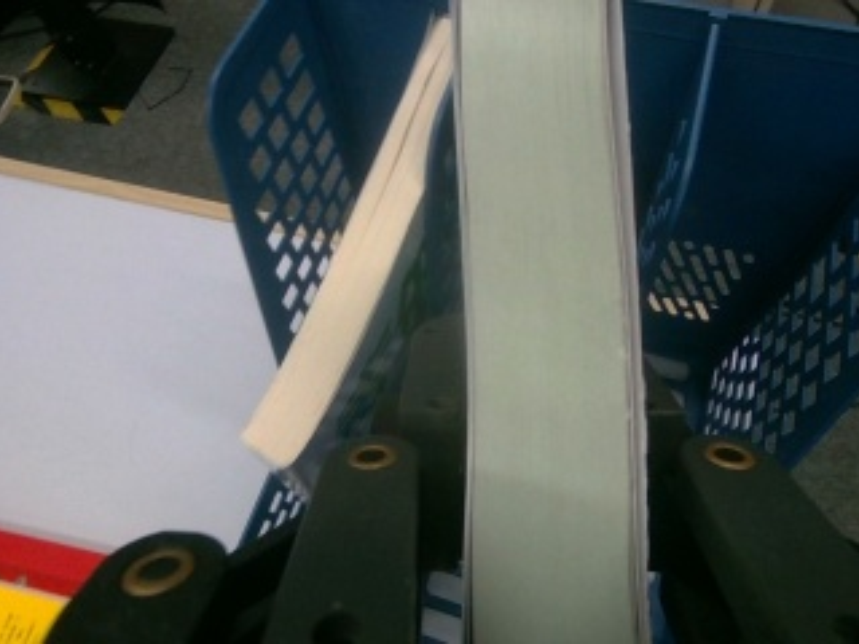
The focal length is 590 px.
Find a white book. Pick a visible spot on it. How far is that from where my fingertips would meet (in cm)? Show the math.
Where the fingertips would meet: pixel (507, 356), depth ≈ 11.2 cm
White book: pixel (554, 513), depth ≈ 7.0 cm
Forward = object depth - fingertip depth = 7.0 - 11.2 = -4.2 cm
Right of the fingertips ≈ 0.2 cm
Down from the fingertips ≈ 1.6 cm
Total distance = √(forward² + right² + down²) = √((-4.2)² + 0.2² + 1.6²) = 4.5 cm
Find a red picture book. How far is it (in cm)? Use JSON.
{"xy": [17, 556], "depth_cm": 39.5}
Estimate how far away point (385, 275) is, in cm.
18.7
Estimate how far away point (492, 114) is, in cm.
7.5
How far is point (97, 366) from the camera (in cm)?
46.4
